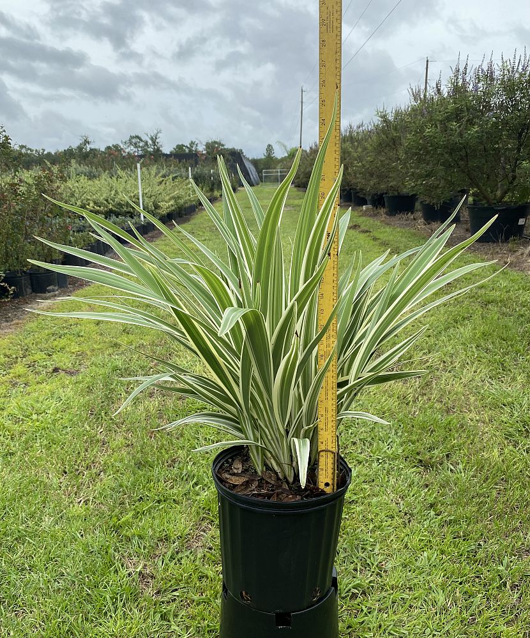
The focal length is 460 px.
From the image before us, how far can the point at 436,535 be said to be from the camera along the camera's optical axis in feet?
5.13

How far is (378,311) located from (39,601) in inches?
49.9

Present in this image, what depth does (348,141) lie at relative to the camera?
12867 millimetres

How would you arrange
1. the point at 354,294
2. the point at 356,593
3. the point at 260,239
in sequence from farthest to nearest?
the point at 356,593 → the point at 354,294 → the point at 260,239

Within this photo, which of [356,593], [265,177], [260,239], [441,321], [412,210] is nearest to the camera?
[260,239]

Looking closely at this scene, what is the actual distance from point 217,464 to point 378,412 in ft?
4.48

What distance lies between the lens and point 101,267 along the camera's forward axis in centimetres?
606

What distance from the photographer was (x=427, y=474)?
185 cm

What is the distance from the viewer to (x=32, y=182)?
5039mm

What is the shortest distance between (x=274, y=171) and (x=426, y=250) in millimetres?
40782

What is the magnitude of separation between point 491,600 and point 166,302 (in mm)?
1284

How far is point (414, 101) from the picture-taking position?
8195 millimetres

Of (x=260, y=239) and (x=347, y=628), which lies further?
(x=347, y=628)

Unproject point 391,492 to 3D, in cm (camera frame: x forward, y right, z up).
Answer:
(177, 49, -67)

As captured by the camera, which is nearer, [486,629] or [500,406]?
[486,629]

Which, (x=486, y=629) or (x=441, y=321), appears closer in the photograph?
(x=486, y=629)

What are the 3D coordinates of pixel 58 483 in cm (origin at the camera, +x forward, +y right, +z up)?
(178, -81, -64)

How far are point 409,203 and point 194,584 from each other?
926 centimetres

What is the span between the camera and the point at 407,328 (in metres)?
3.39

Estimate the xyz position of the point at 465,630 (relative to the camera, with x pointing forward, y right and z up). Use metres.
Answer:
(1.25, 0.55, -0.86)

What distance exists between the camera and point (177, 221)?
11.0 meters

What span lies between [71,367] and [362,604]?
7.10 ft

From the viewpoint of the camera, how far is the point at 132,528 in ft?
5.20
